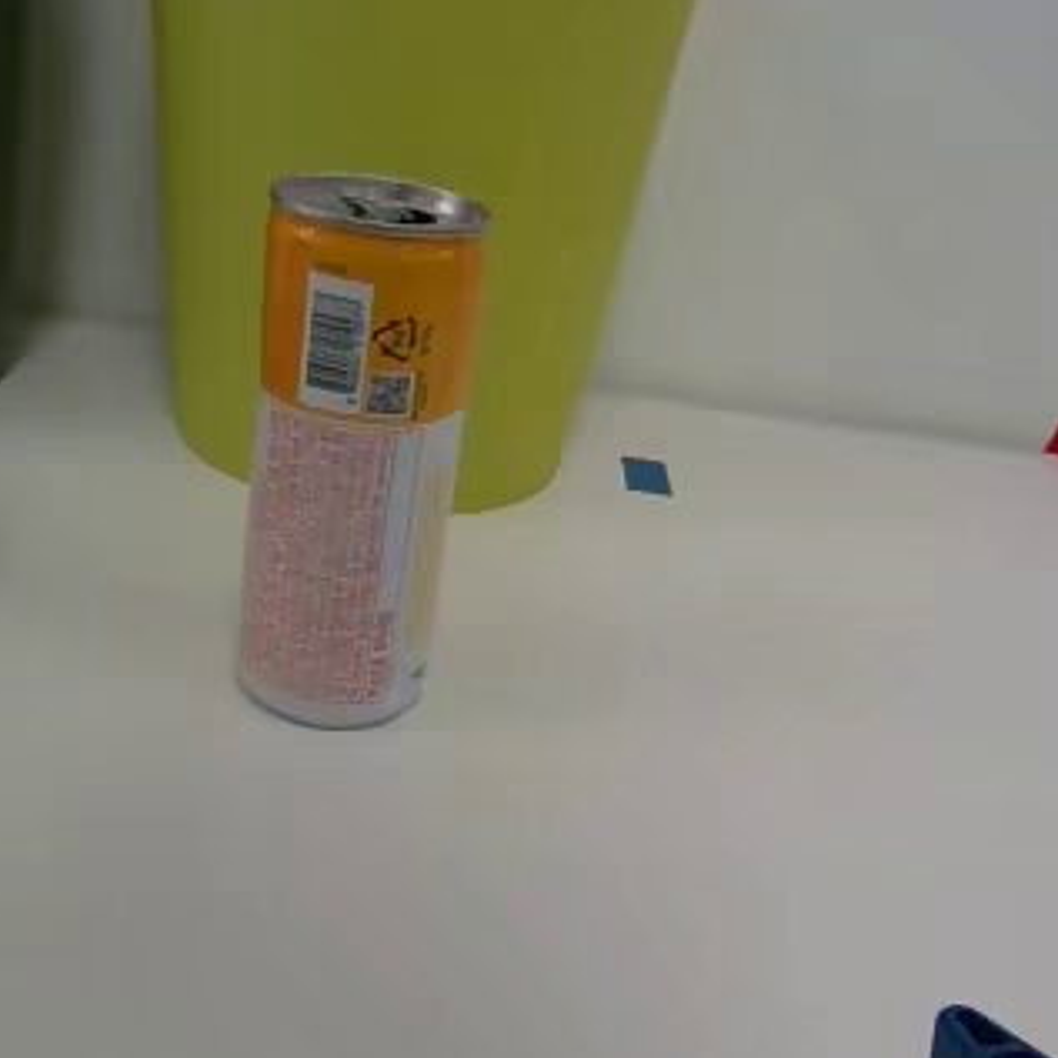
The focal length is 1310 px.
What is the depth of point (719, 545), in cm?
49.7
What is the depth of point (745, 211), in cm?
58.9
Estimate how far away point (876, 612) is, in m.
0.47
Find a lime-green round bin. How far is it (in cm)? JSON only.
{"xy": [435, 78], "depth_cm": 39.0}
